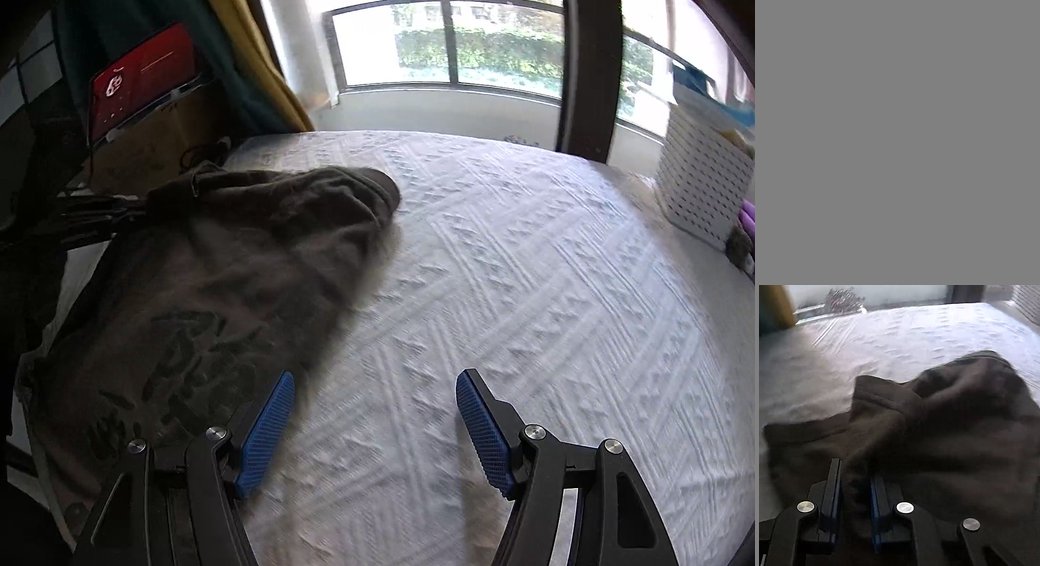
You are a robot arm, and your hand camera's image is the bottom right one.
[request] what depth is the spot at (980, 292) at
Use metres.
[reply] ~0.432 m
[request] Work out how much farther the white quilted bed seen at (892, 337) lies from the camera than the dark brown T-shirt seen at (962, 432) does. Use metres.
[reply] ~0.102 m
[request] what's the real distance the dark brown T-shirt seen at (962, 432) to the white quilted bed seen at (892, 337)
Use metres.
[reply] ~0.170 m
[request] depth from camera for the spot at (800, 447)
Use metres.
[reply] ~0.154 m
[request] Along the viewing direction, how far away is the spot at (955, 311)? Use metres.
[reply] ~0.350 m
